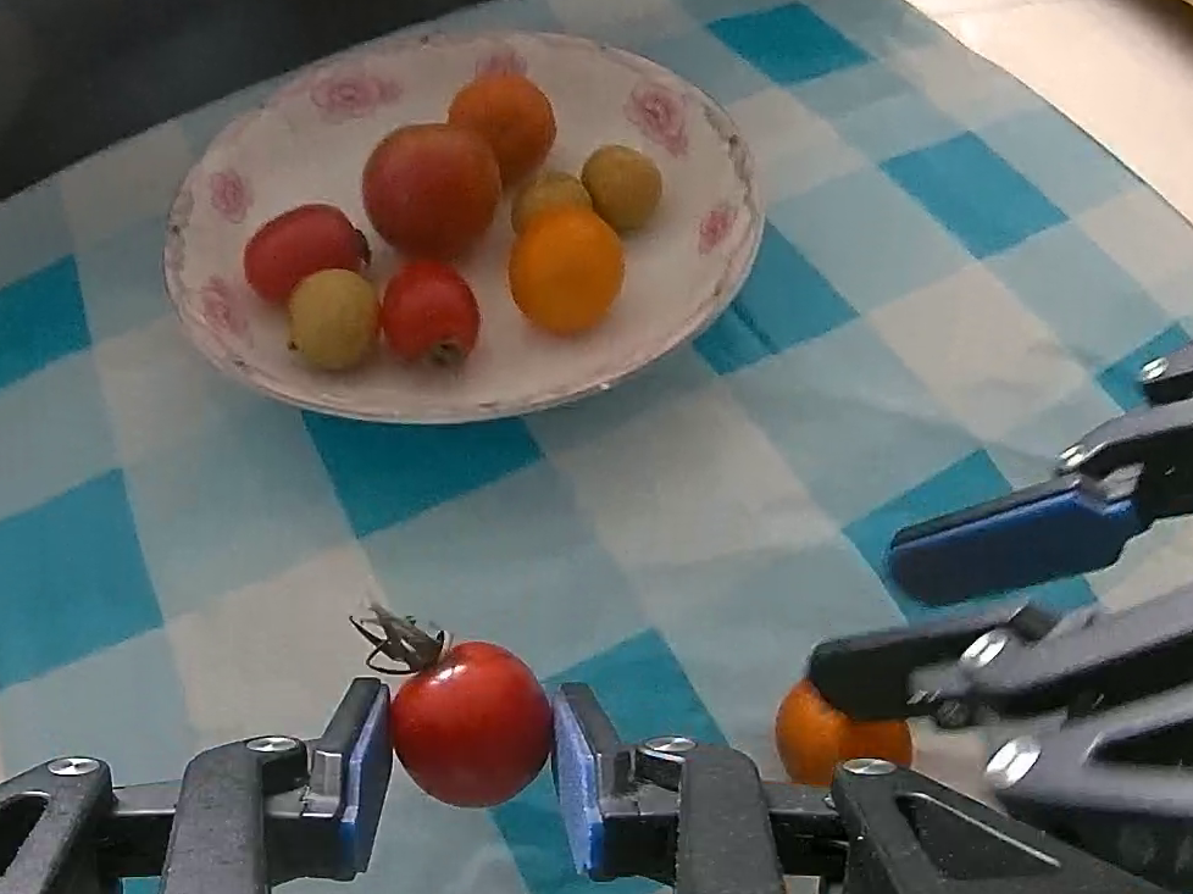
Width of the red cherry tomato greater than 1 centimeter?
A) No
B) Yes
-> B
Which has more distance from the camera: the white floral plate or the red cherry tomato?
A) the red cherry tomato
B) the white floral plate
-> B
